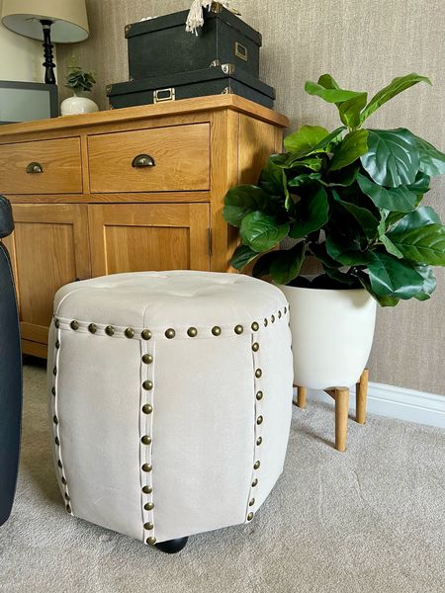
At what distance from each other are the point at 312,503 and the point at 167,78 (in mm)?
1210

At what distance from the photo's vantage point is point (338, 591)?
787 millimetres

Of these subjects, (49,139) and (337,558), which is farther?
(49,139)

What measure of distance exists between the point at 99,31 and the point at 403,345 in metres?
1.81

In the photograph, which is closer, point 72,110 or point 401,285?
point 401,285

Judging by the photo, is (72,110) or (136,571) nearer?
(136,571)

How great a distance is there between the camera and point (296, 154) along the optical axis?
114cm

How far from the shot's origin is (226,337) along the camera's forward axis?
0.79m

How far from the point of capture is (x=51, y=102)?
186 centimetres

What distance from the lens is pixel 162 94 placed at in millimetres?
1364

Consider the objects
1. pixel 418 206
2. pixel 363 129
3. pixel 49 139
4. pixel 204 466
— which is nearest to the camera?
pixel 204 466

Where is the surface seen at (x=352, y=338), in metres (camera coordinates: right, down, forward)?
(0.34, 0.11, 1.20)

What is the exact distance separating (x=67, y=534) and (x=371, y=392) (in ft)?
3.34

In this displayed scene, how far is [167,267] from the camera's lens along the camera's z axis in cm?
142

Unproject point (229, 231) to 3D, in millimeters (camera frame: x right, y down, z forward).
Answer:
(21, -186, 1308)

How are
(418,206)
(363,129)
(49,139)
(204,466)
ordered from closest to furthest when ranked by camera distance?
(204,466) → (363,129) → (418,206) → (49,139)

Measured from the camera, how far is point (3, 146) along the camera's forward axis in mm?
1742

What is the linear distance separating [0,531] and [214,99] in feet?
3.72

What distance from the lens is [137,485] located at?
0.78m

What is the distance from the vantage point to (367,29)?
1393 millimetres

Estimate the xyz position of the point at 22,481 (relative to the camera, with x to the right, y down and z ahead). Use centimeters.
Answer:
(-48, 45, 110)

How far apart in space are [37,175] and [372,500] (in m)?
1.50

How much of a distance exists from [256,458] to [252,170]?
87cm
